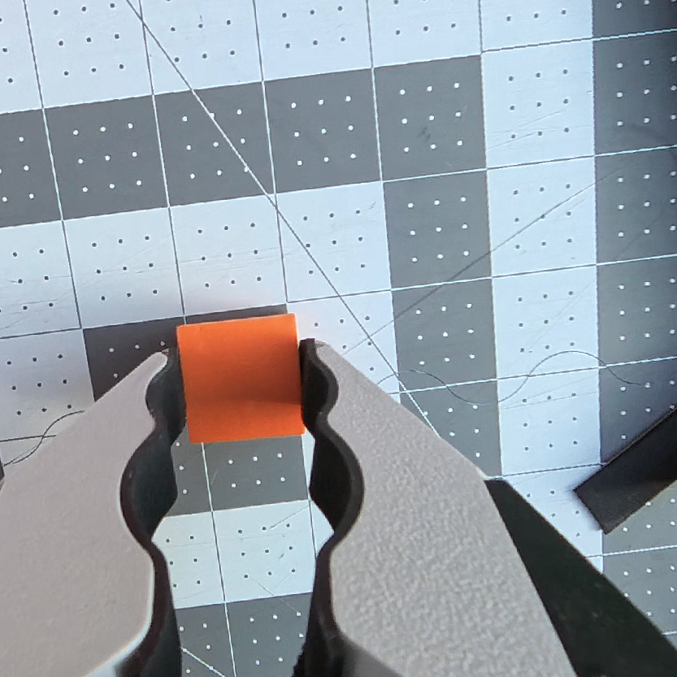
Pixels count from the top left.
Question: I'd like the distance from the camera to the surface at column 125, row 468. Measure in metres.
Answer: 0.092 m

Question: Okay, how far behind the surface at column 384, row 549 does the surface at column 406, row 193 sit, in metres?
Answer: 0.083 m

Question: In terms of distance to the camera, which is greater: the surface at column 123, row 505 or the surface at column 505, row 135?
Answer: the surface at column 505, row 135

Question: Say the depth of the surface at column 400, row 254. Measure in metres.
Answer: 0.167 m

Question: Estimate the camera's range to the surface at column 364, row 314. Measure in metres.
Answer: 0.166 m

